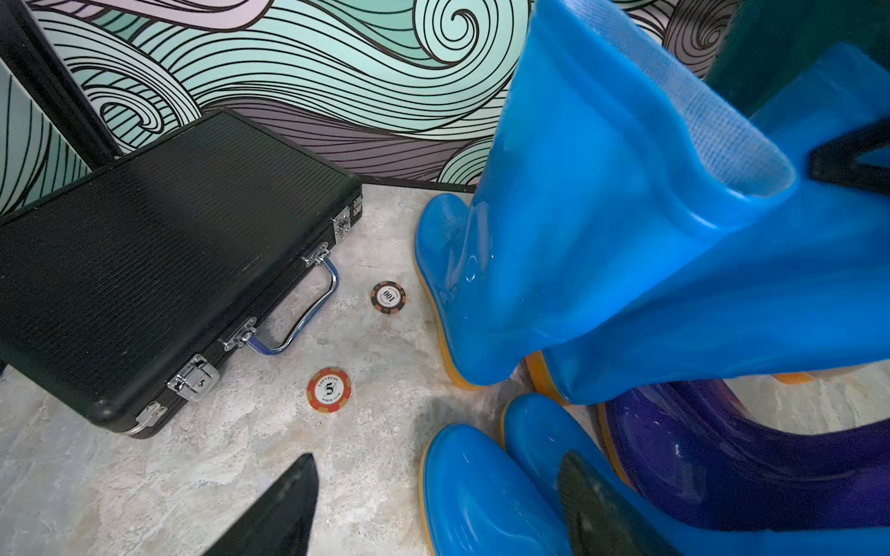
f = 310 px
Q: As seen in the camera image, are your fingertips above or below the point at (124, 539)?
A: Above.
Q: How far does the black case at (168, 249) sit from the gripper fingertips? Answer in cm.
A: 30.9 centimetres.
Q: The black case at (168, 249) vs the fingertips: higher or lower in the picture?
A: Higher.
